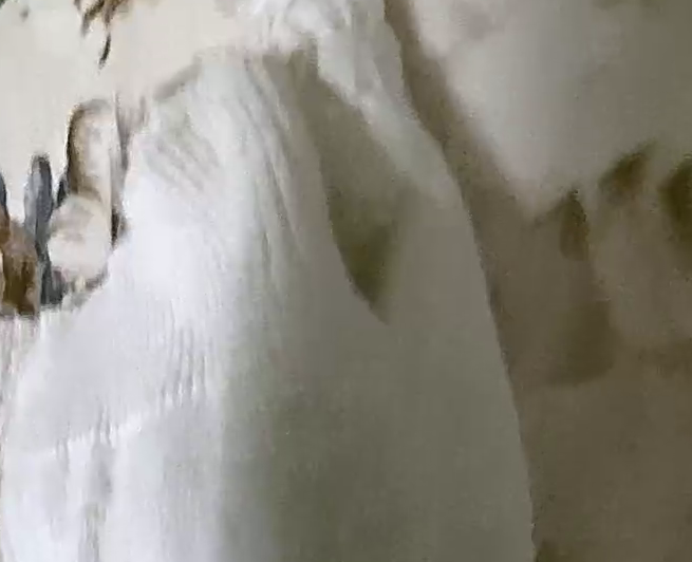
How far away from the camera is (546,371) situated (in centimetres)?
10.8

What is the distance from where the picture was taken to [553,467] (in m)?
0.10

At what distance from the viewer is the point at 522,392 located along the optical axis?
0.11 metres

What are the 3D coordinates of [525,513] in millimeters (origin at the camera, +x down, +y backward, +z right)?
(40, -107, 32)

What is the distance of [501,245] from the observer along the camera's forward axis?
114 mm

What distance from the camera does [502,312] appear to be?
0.11 m

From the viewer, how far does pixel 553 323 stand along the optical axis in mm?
108

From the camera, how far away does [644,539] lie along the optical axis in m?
0.09

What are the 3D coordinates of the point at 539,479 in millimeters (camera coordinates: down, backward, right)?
(33, -106, 34)

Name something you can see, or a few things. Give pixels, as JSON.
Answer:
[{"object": "white cloth", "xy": [264, 410]}]

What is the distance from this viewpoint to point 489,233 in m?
0.12
